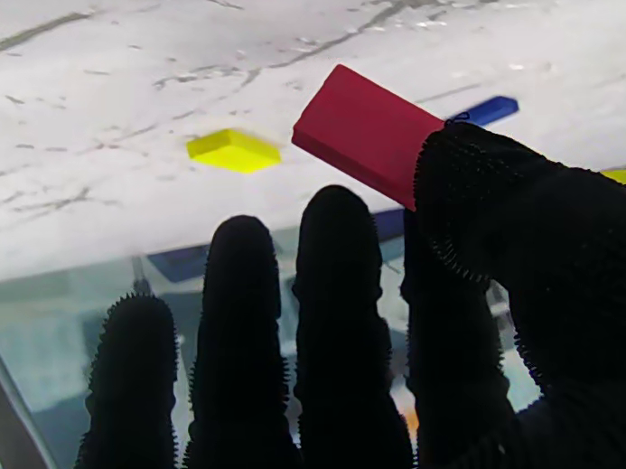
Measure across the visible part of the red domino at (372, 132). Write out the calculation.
Physical span ≈ 2.1 cm
Endpoints: (349, 174), (394, 95)
Apparent span = √((394 − 349)² + (174 − 95)²) = 91 px
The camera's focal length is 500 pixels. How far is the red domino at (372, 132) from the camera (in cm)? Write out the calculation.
Depth = focal length × physical span / apparent span = 500 × 2.1 / 91 = 11.5 cm
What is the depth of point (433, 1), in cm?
12.1
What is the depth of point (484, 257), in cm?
8.2
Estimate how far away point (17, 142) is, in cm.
14.7
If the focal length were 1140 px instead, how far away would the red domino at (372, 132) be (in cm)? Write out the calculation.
Depth = focal length × physical span / apparent span = 1140 × 2.1 / 91 = 26.3 cm
